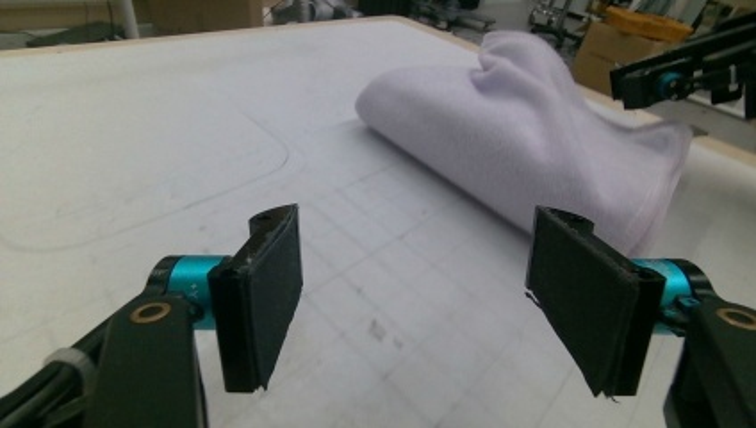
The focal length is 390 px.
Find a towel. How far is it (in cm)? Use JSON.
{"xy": [537, 134], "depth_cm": 20.7}
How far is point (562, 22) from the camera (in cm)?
332.8
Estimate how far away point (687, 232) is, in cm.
24.7
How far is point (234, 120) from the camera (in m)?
0.266
